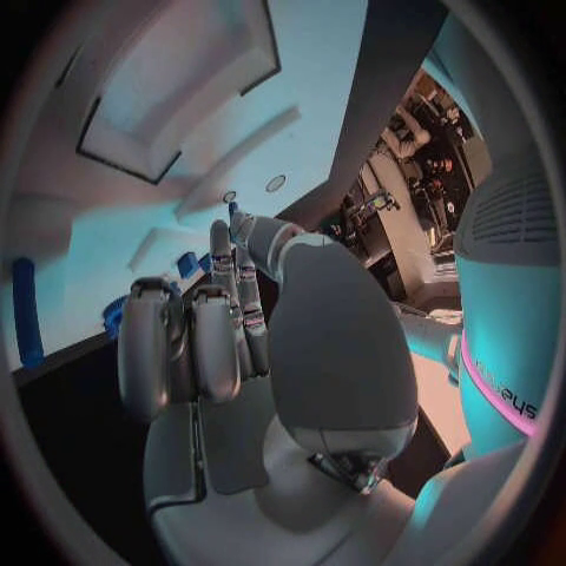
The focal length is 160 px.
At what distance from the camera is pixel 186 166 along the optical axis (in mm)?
77

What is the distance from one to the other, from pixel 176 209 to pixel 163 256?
5.5cm

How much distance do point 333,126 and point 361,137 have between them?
8.2 centimetres

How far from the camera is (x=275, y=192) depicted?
17.1cm

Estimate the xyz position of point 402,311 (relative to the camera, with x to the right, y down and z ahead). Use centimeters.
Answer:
(39.1, 7.7, 41.4)

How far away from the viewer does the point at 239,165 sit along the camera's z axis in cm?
9.9

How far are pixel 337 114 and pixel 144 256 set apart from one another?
200mm

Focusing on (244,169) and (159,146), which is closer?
(159,146)

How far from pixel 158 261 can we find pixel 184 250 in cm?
2.9

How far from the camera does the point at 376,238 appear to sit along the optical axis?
1.262m

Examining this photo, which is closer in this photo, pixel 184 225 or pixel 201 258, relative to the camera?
pixel 184 225

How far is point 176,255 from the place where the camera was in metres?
0.149

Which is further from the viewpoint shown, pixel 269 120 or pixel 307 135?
pixel 307 135

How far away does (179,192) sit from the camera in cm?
9.0

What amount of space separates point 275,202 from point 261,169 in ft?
0.259

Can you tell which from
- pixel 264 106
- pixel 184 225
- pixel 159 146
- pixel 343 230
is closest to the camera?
pixel 159 146

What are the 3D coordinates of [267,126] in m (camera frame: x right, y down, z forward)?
(-0.008, -0.080, 0.084)

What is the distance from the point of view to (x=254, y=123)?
77 millimetres

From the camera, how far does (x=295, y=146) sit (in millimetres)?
119

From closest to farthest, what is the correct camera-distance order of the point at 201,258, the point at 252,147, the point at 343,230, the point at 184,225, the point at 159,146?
1. the point at 159,146
2. the point at 252,147
3. the point at 184,225
4. the point at 201,258
5. the point at 343,230

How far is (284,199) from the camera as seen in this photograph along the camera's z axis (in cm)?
21.1

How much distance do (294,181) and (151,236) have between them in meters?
0.156

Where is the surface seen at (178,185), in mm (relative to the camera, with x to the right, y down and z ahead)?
(-65, -50, 84)
